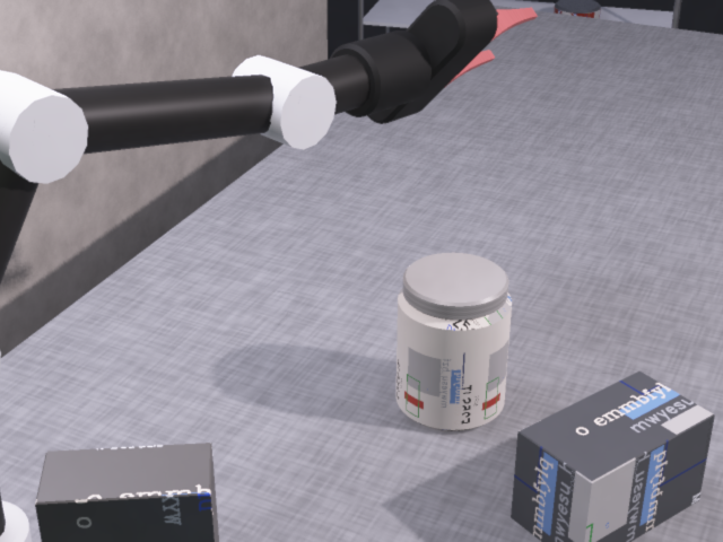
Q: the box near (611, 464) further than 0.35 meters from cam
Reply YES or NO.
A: YES
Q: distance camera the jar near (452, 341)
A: approx. 0.859 meters
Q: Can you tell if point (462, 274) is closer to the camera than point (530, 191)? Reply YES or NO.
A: YES
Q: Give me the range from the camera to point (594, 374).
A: approx. 0.974 meters
